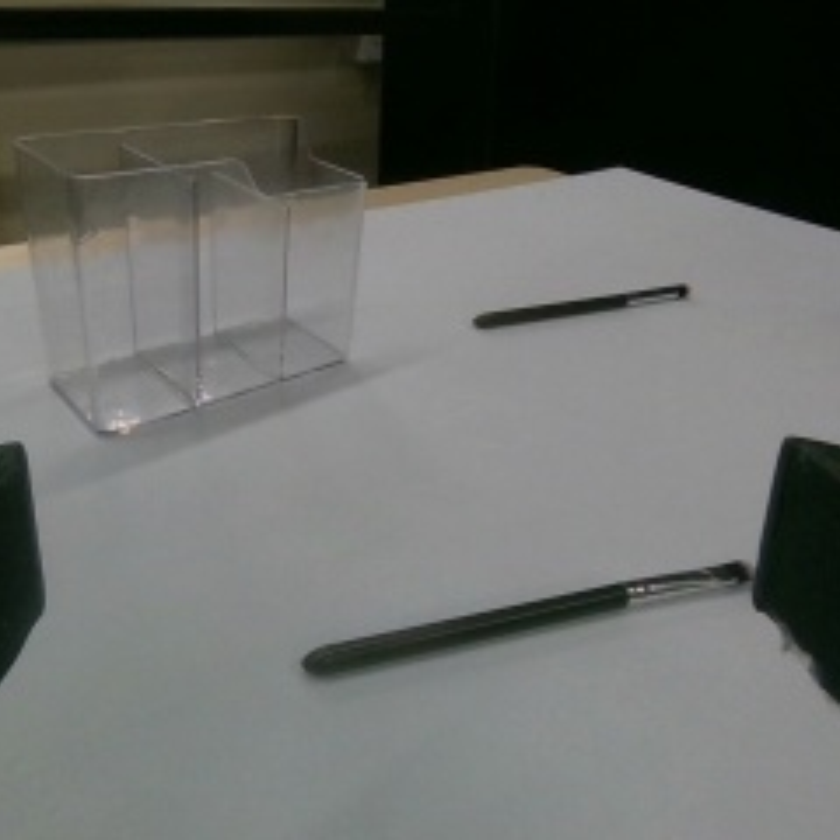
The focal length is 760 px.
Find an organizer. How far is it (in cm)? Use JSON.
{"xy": [194, 225], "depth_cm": 26.6}
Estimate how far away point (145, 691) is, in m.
0.20
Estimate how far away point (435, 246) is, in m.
0.51
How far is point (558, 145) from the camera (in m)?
1.39
